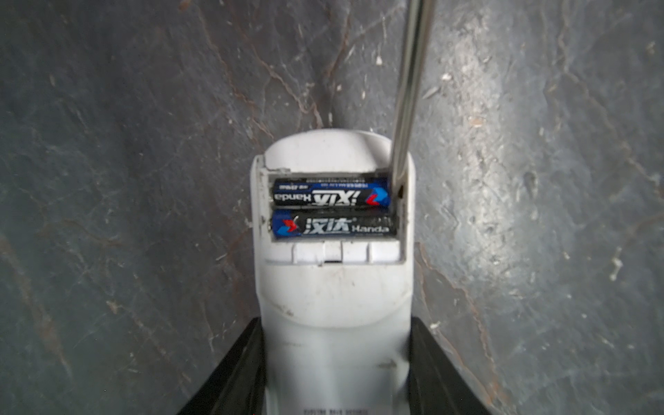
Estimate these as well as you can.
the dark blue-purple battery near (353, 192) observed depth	78 mm
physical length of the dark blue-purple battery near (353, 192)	39 mm
